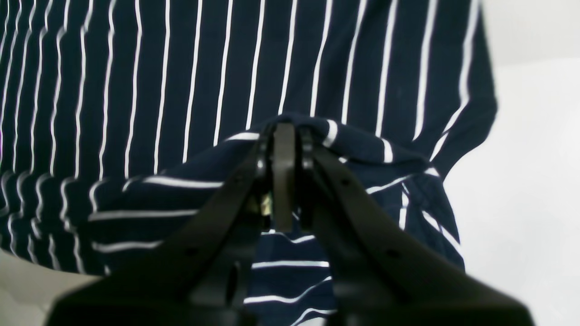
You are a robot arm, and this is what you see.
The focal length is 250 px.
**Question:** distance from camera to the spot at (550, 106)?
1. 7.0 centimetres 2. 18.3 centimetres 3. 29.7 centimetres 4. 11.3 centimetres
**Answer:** 2. 18.3 centimetres

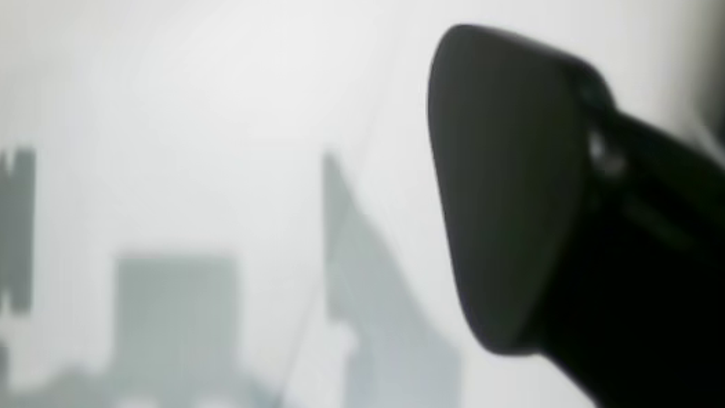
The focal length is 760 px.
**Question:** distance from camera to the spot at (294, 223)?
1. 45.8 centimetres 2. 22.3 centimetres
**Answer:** 2. 22.3 centimetres

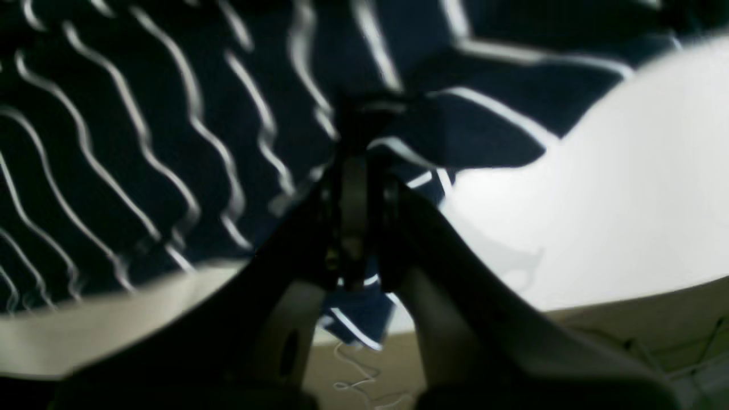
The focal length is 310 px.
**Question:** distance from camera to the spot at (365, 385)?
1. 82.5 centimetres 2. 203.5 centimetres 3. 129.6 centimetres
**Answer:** 3. 129.6 centimetres

